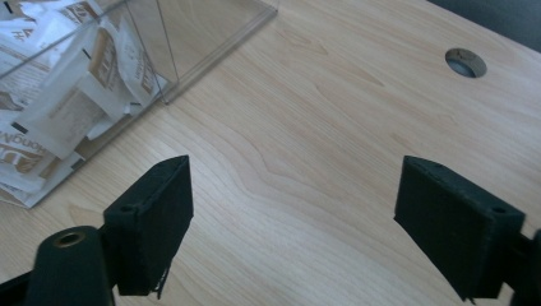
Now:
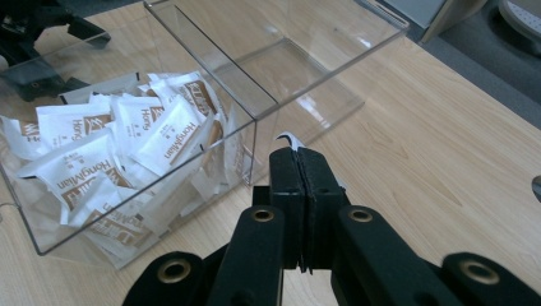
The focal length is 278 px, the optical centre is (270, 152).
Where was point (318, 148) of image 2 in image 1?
[234, 59]
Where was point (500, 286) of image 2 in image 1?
on the gripper
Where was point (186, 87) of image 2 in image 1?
[68, 8]
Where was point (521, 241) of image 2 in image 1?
[439, 105]
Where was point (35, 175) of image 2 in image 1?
out of view
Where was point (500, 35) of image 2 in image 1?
out of view
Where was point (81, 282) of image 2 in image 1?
out of view
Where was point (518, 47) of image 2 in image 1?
out of view
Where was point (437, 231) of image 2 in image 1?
[362, 111]
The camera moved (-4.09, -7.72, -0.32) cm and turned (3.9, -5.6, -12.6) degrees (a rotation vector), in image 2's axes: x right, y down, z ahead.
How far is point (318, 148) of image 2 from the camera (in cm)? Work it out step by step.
Match in image 1: (234, 59)
Lens distortion: small
Corrected for the turn = (234, 59) rotated by (-3.9, 5.6, 12.6) degrees = (280, 77)
Disparity in y = 77 - 148 = -71 px
Pixels from centre = 77 - 152 = -75 px
Depth = (focal length * move down - pixels from centre * move ahead) / disparity = (278 * (-7.72) - (-75) * (-0.32)) / (-71) = (-2146.16 - 24) / (-71) = -2170.16 / (-71) = 30.6 cm
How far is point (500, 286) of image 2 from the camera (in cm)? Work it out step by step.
Match in image 1: it moves with the camera, so can't triangulate
Depth by eye ~ 5.2 cm
